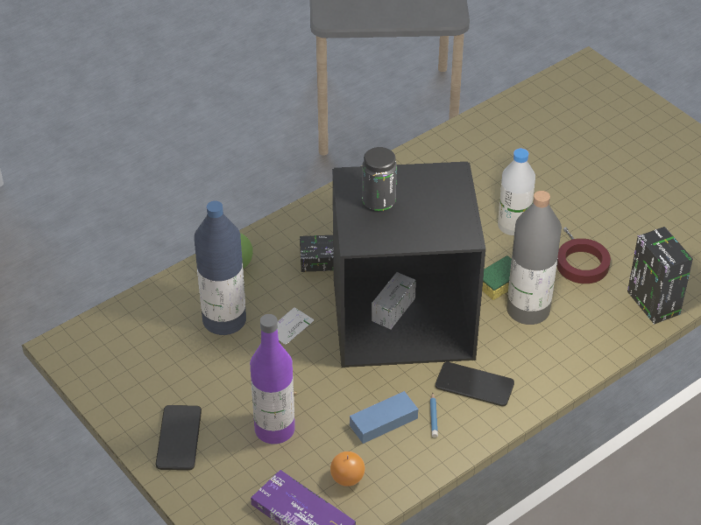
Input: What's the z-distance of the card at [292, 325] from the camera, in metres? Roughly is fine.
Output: 3.1 metres.
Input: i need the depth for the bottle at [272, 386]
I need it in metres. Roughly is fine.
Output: 2.7 metres.
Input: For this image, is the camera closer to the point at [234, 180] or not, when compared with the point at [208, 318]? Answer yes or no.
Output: No.
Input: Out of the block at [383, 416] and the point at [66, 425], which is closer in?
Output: The block at [383, 416].
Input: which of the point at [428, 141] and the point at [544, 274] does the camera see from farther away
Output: The point at [428, 141].
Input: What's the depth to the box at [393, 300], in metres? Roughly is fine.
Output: 3.0 metres.
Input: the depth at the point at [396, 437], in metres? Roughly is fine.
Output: 2.9 metres.
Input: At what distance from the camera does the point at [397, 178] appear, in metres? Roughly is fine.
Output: 2.9 metres.
